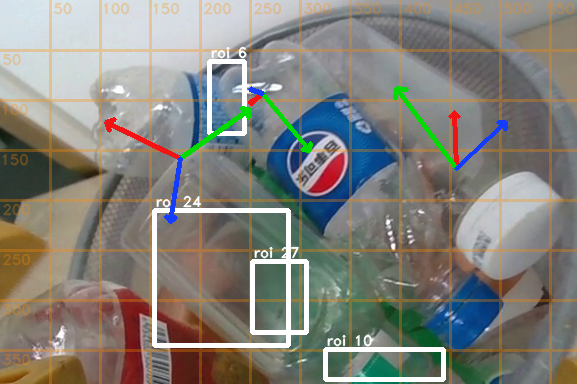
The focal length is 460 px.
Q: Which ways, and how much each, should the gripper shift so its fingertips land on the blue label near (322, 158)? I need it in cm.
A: right 0.2 cm; up 0.9 cm; forward 10.6 cm
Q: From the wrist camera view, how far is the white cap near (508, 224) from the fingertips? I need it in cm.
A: 10.3 cm
